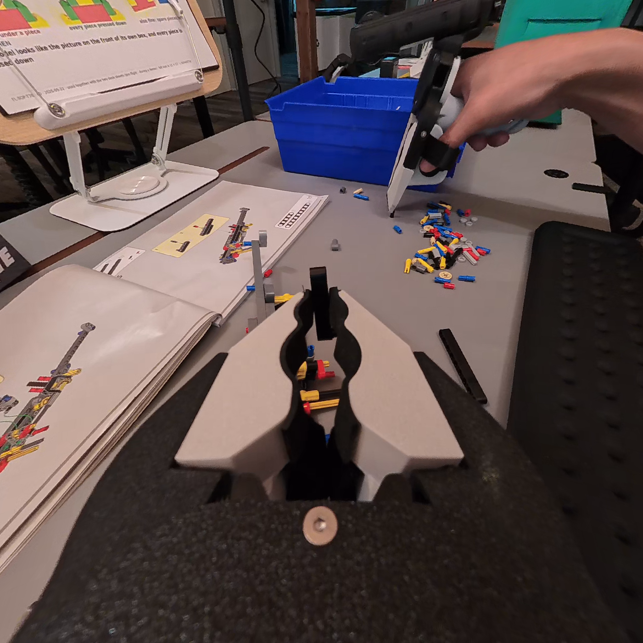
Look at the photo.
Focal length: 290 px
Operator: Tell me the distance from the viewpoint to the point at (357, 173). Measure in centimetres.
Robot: 46.5 centimetres.
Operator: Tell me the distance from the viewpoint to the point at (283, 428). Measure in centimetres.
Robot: 7.0 centimetres.
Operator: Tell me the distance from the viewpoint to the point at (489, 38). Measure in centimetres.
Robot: 199.0 centimetres.
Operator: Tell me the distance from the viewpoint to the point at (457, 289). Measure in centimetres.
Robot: 29.2 centimetres.
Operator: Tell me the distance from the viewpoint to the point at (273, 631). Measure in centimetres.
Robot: 3.8 centimetres.
